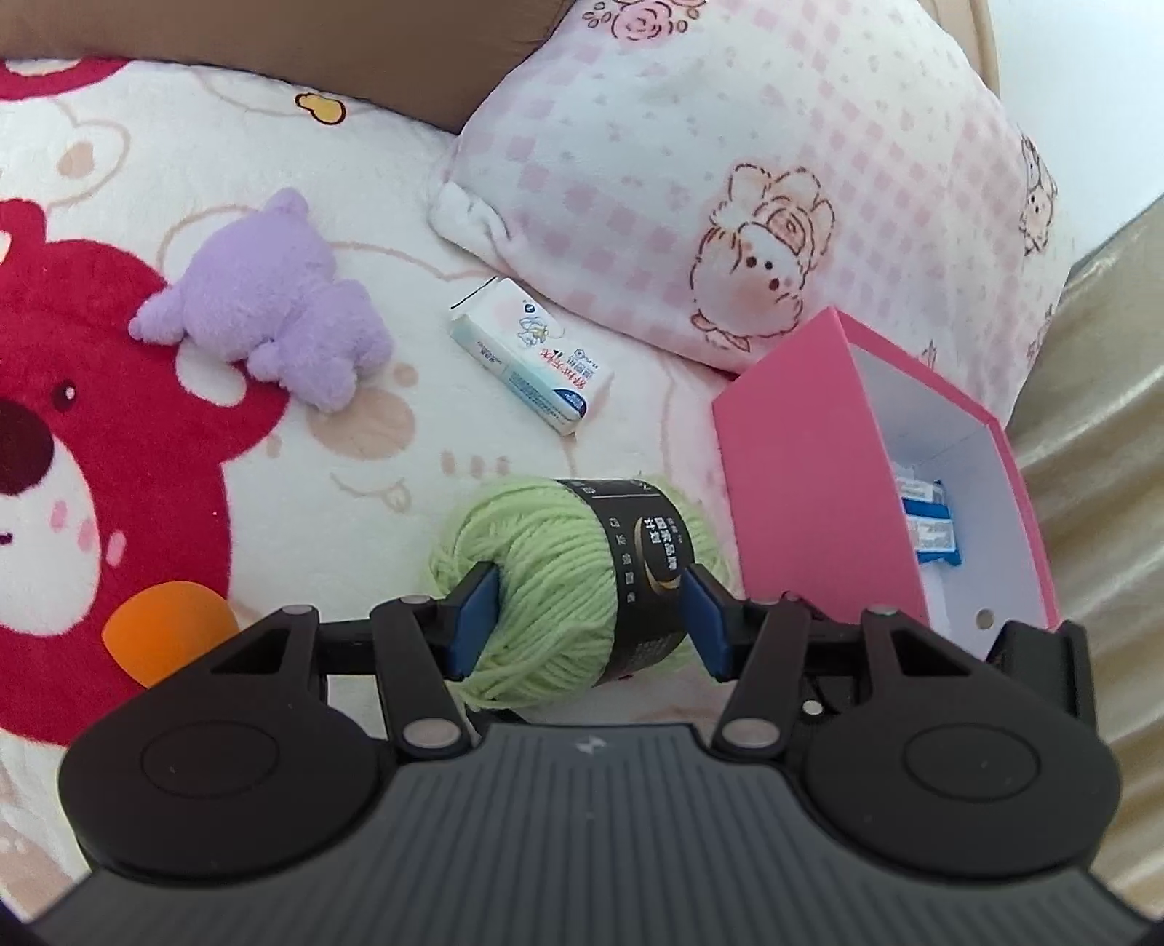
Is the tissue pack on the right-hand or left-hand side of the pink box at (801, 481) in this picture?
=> Left.
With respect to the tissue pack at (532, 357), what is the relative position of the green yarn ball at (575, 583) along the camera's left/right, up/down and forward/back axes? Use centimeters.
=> 2.4cm right, then 7.9cm down, then 12.1cm back.
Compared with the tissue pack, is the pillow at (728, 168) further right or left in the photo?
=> Right.
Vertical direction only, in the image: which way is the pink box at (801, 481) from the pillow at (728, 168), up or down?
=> Down.
